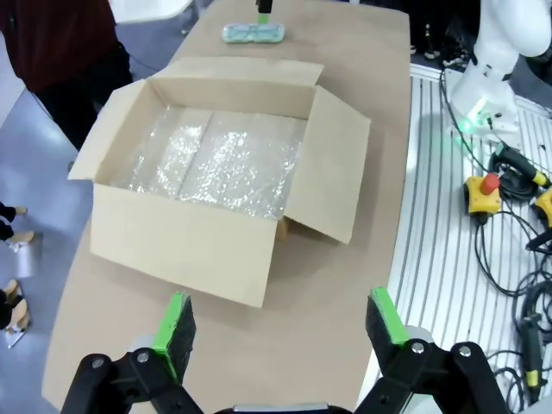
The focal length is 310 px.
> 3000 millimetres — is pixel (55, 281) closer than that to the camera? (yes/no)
yes
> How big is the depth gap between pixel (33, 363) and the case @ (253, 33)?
Seen from the camera, pixel (33, 363) lies further off than the case @ (253, 33) by about 641 millimetres.
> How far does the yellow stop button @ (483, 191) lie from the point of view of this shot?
From where the picture was taken, the yellow stop button @ (483, 191) is about 596 millimetres away.
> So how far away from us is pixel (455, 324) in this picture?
Looking through the camera, pixel (455, 324) is about 571 millimetres away.
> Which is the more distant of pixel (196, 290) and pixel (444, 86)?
Between pixel (196, 290) and pixel (444, 86), the one lying at greater depth is pixel (444, 86).
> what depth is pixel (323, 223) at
Pixel (323, 223) lies at roughly 446 millimetres from the camera.
